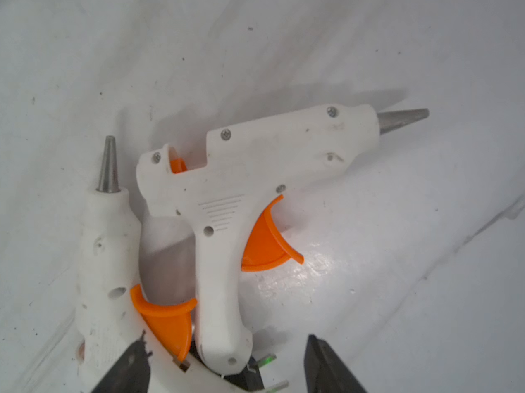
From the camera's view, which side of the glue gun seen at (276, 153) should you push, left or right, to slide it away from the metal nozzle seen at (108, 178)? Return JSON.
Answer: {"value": "left"}
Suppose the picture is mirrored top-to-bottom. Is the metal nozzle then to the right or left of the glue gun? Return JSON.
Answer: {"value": "left"}
